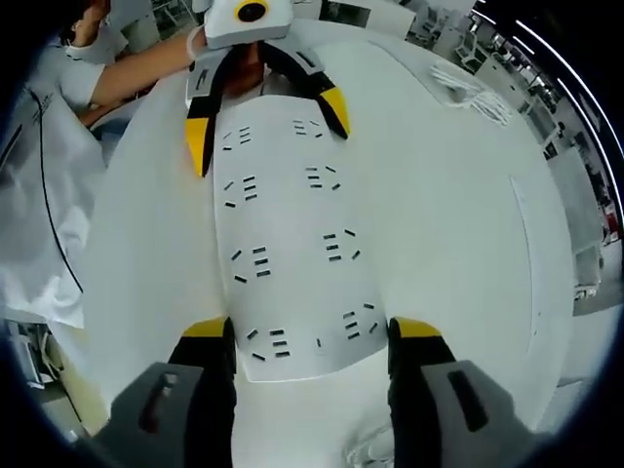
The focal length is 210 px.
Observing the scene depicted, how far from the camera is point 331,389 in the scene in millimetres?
117

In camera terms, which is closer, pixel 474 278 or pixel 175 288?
pixel 175 288

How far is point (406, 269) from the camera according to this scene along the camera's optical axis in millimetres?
148

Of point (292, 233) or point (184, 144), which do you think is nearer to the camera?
point (292, 233)

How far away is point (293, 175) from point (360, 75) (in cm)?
21.6

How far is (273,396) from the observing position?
0.111 m

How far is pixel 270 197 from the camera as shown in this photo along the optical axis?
121 mm

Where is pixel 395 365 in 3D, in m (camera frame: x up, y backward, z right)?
(-0.059, -0.073, 0.038)

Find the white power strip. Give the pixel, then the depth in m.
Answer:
[292,253], 0.111 m

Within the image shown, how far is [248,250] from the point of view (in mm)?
113

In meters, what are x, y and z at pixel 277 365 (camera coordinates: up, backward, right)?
(-0.070, -0.093, -0.018)

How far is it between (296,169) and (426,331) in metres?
0.121

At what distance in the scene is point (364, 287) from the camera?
112mm

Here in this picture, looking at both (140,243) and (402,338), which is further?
(140,243)

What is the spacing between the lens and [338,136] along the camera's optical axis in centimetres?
17.5

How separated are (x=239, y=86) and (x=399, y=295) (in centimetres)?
23.9

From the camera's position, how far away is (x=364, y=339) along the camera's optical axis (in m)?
0.101

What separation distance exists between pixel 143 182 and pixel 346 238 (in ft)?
0.609
